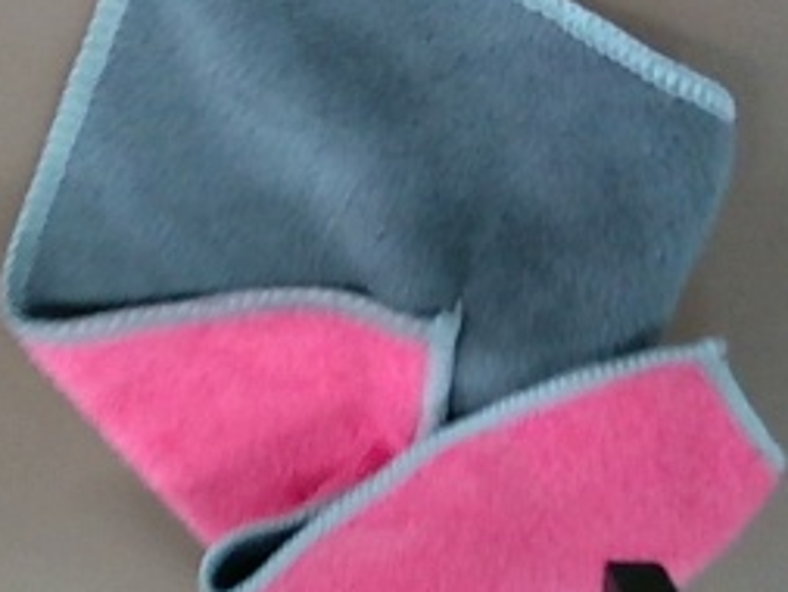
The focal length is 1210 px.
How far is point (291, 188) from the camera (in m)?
0.277
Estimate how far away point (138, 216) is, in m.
0.280
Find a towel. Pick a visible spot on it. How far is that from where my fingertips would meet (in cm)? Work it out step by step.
Where the fingertips would meet: at (258, 587), depth: about 16.4 cm
Towel: at (369, 219), depth: about 27.6 cm
Forward = object depth - fingertip depth = 27.6 - 16.4 = 11.2 cm
Right of the fingertips: about 1.8 cm
Down from the fingertips: about -4.3 cm
Straight-line distance = sqrt(forward^2 + right^2 + down^2) = sqrt(11.2^2 + 1.8^2 + (-4.3)^2) = 12.1 cm
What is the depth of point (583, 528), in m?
0.289
